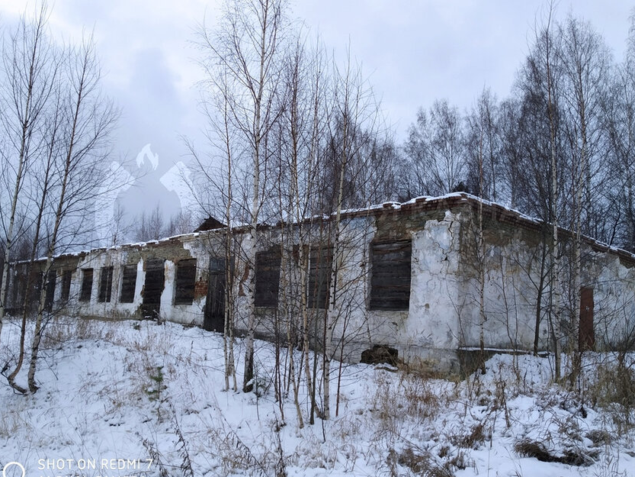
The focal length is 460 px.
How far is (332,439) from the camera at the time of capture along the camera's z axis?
571 centimetres

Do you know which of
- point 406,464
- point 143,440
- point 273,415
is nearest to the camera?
point 406,464

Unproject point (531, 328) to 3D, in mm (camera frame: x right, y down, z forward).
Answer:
(4805, 2021, 10401)

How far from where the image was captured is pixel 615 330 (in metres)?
13.3

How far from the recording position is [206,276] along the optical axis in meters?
14.3

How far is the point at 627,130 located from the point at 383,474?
18.3 metres

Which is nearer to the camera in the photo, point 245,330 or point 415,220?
point 415,220

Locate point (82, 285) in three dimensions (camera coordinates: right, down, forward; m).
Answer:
(-10.35, 2.09, 20.04)

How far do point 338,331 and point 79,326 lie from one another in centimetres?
697

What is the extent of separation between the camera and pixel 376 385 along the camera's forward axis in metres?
7.79

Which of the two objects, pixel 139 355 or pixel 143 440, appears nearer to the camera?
pixel 143 440

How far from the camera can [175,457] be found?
5.48 meters

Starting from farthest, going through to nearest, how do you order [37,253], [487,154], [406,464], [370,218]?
[487,154], [370,218], [37,253], [406,464]

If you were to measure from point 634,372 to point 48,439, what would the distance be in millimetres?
8098

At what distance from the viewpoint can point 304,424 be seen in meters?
6.28

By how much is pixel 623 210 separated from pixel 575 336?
46.5 ft

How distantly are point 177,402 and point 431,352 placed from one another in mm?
4694

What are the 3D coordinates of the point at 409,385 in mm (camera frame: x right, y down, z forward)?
(1433, 2278, 7162)

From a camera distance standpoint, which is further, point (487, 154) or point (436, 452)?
point (487, 154)

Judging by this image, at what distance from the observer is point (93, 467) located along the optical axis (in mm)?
5395

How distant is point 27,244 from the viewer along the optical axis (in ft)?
32.7

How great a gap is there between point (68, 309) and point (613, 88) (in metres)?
23.6

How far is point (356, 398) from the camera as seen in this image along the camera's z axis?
23.6 ft
